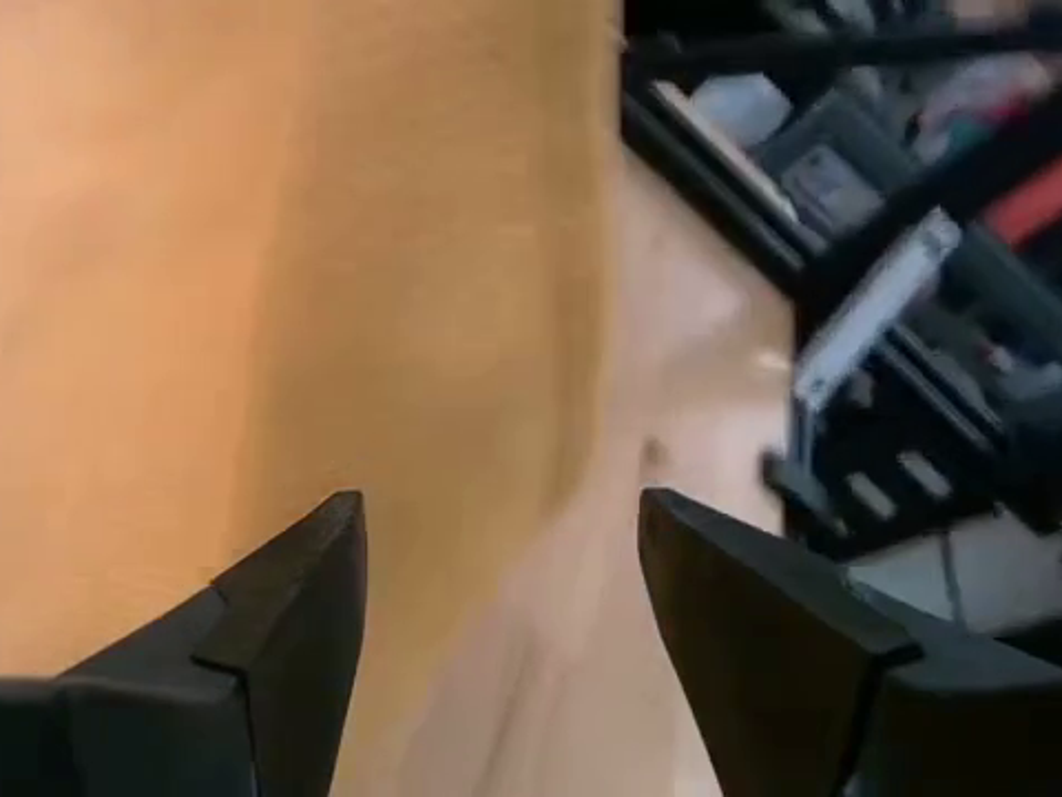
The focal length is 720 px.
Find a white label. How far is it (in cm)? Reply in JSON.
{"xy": [901, 275], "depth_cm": 47.4}
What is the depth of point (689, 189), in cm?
54.0
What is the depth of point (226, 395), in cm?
22.4
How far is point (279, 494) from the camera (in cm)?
21.7
